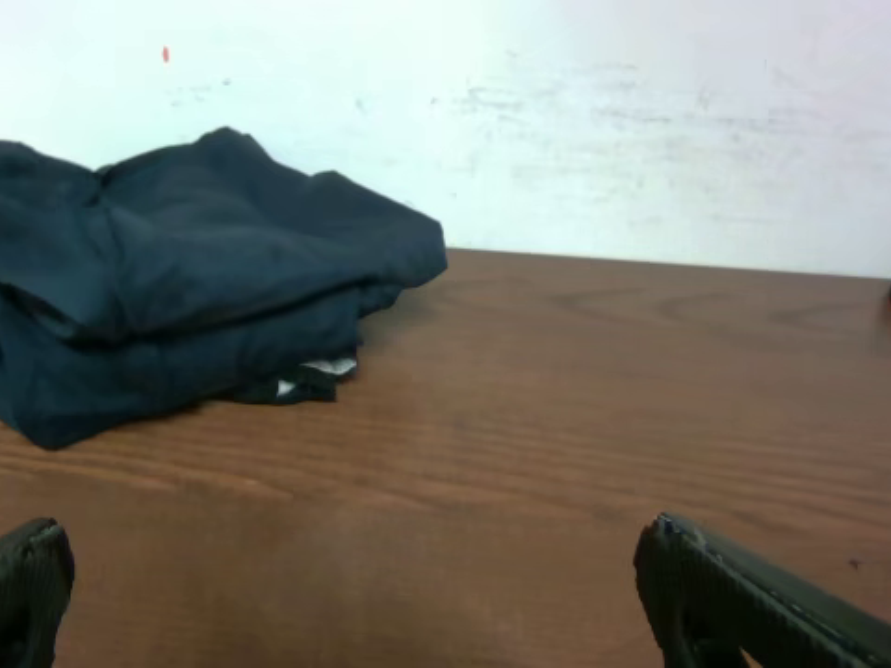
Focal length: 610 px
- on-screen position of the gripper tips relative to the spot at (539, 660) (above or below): above
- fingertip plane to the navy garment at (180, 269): 0.209m
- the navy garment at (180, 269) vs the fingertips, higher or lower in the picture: higher
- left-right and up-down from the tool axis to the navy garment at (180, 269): 0.086m to the left; 0.030m down
